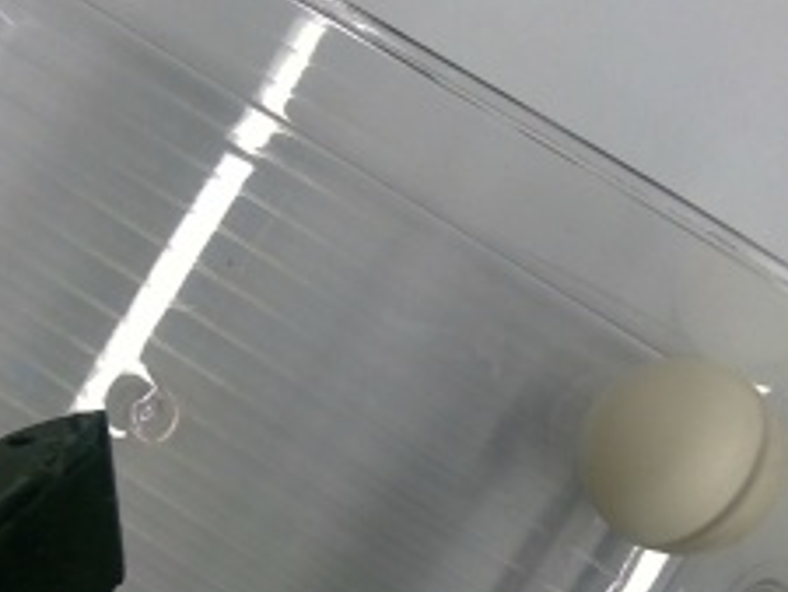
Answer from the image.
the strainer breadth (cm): not found
